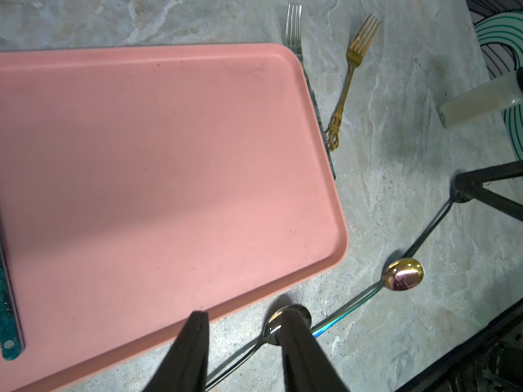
Q: Using clock directions with 12 straight ahead, is the teal handle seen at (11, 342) nearer 3 o'clock or 9 o'clock for someone in front of the camera facing it?
A: 3 o'clock
Q: Poking the teal handle so it moves toward the image's vertical centre line: right or left side?
A: left
